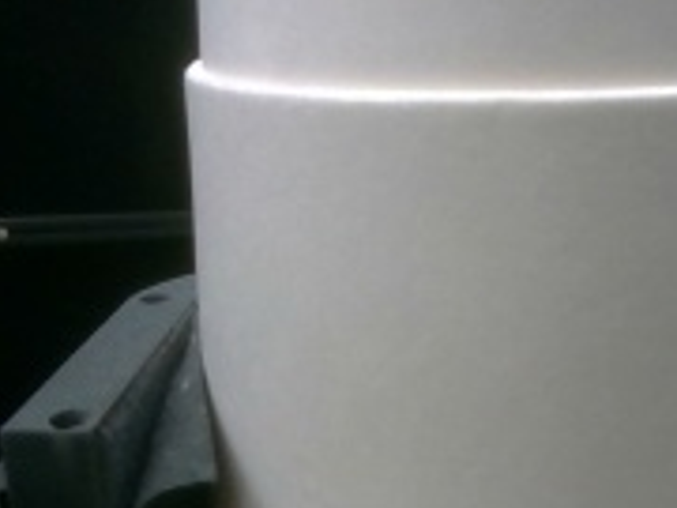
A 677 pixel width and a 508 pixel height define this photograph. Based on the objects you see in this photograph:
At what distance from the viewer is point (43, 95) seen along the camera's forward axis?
1.171 meters

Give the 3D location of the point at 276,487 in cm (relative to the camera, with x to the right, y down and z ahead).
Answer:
(-0.5, 1.9, 6.9)

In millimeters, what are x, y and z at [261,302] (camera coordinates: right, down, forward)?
(-6, 4, 67)

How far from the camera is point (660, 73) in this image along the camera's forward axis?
54 millimetres

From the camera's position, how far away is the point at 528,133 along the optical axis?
5.3cm

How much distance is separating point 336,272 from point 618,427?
0.077ft

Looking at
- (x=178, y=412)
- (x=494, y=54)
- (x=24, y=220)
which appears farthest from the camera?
(x=24, y=220)

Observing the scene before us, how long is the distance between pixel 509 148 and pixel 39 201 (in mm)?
1201

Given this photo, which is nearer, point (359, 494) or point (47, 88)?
point (359, 494)

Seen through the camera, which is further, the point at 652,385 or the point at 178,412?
the point at 178,412

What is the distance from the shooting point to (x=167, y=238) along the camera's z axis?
1.290 meters

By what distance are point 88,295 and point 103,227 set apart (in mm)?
100

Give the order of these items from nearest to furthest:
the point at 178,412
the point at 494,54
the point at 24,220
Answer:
the point at 494,54
the point at 178,412
the point at 24,220

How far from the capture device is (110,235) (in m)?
1.231

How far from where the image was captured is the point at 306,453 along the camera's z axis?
0.216 feet

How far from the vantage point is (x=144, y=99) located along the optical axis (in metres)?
1.253

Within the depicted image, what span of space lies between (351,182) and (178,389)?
34 millimetres

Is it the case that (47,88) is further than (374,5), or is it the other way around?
(47,88)

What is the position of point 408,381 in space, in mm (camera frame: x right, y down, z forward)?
(5, 9, 60)

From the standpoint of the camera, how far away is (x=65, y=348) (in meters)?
1.212

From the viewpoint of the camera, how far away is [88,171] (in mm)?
1217
